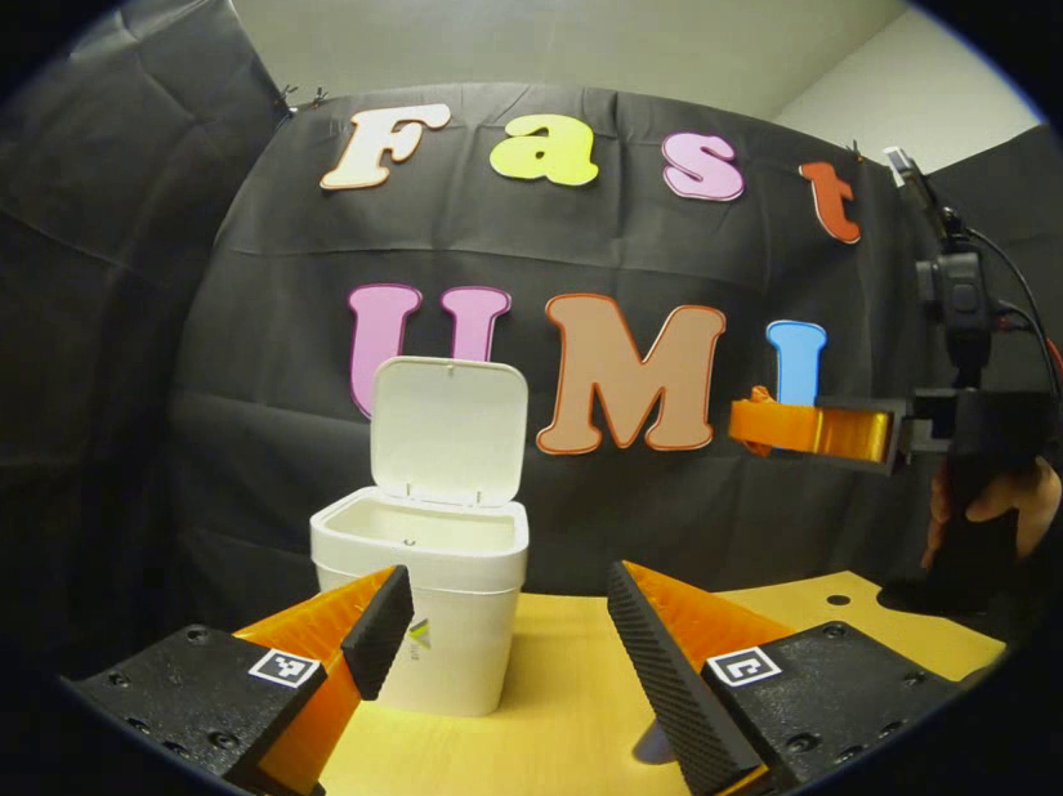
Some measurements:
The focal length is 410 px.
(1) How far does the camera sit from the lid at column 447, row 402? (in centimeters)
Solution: 47.3 centimeters
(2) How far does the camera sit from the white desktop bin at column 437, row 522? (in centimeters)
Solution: 48.2 centimeters
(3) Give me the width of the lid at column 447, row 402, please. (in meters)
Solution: 0.188 meters
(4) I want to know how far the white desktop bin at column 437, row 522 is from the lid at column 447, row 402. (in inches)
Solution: 7.0 inches
